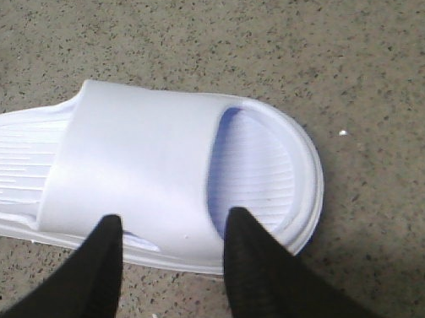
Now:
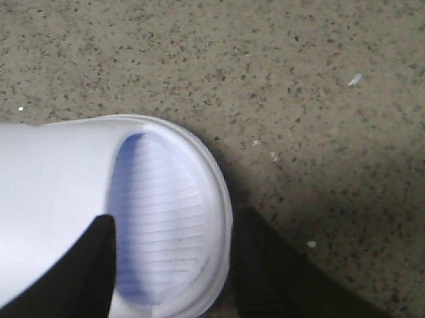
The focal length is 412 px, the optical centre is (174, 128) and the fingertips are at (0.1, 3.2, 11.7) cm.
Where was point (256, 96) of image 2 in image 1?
[346, 94]
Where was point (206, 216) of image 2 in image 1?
[297, 181]
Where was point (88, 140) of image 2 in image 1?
[196, 104]
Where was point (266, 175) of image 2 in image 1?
[351, 161]
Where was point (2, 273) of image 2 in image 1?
[115, 196]
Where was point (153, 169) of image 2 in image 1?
[247, 140]
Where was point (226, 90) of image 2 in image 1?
[318, 86]
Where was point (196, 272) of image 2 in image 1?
[284, 223]
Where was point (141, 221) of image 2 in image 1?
[233, 181]
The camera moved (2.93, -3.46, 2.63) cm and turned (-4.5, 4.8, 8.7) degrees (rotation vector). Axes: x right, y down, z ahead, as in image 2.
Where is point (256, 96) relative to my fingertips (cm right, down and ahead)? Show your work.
Match in image 1: (346, 94)
Lens distortion: small
Without the rotation = (346, 94) rotated by (4.5, -4.8, -8.7) degrees = (299, 40)
Shift in y = 40 - 96 = -56 px
Pixels from centre = 40 - 128 = -88 px
Depth = (focal length * move down - pixels from centre * move ahead) / shift = (412 * (-3.46) - (-88) * 2.63) / (-56) = (-1425.52 - (-231.44)) / (-56) = -1194.08 / (-56) = 21.3 cm
Right of the camera = (x - centre x) * depth / focal length = (256 - 174) * 21.3 / 412 = 4.2 cm
Down from the camera = (y - centre y) * depth / focal length = (96 - 128) * 21.3 / 412 = -1.7 cm
From the fingertips = (right, down, depth) - fingertips = (4.2, -1.7, 21.3) - (0.1, 3.2, 11.7) = (4.1, -4.9, 9.6) cm
Between the fingers? no
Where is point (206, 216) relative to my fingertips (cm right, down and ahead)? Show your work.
Match in image 1: (297, 181)
Lens distortion: small
Without the rotation = (297, 181) rotated by (4.5, -4.8, -8.7) degrees = (264, 132)
Shift in y = 132 - 216 = -84 px
Pixels from centre = 132 - 128 = 4 px
Depth = (focal length * move down - pixels from centre * move ahead) / shift = (412 * (-3.46) - 4 * 2.63) / (-84) = (-1425.52 - 10.52) / (-84) = -1436.04 / (-84) = 17.1 cm
Right of the camera = (x - centre x) * depth / focal length = (206 - 174) * 17.1 / 412 = 1.3 cm
Down from the camera = (y - centre y) * depth / focal length = (216 - 128) * 17.1 / 412 = 3.7 cm
From the fingertips = (right, down, depth) - fingertips = (1.3, 3.7, 17.1) - (0.1, 3.2, 11.7) = (1.2, 0.5, 5.4) cm
Between the fingers? no
